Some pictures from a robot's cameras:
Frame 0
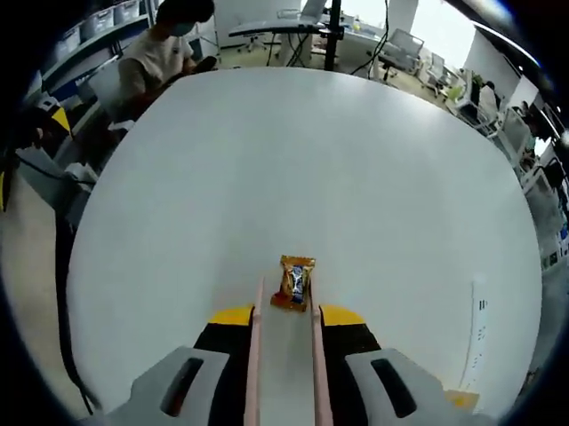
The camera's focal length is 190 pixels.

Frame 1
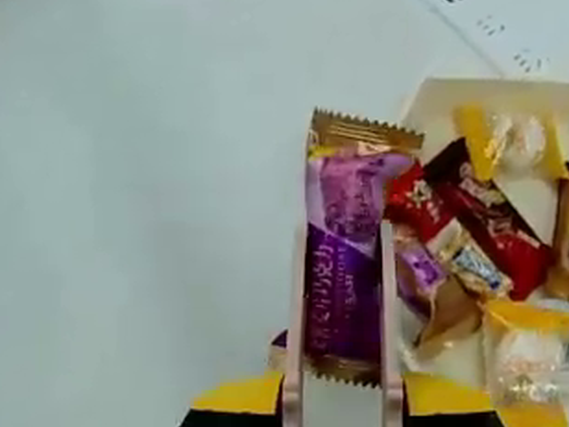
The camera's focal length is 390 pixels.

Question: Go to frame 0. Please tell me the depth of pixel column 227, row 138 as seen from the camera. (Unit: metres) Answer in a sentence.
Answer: It's 0.213 metres away.

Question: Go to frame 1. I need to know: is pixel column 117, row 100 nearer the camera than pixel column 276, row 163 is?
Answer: Nope

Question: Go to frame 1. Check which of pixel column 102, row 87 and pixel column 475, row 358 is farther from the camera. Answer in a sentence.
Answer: My answer is pixel column 102, row 87.

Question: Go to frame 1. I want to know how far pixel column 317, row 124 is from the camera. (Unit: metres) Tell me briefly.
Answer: 0.125 metres or so.

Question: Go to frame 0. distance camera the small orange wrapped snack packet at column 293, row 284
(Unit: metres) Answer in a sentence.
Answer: It's 0.132 metres away.

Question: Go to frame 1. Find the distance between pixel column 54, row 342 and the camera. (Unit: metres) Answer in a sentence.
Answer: I'd say 0.216 metres.

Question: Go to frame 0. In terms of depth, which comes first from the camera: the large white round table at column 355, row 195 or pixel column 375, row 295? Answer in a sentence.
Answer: Pixel column 375, row 295 is nearer the lens.

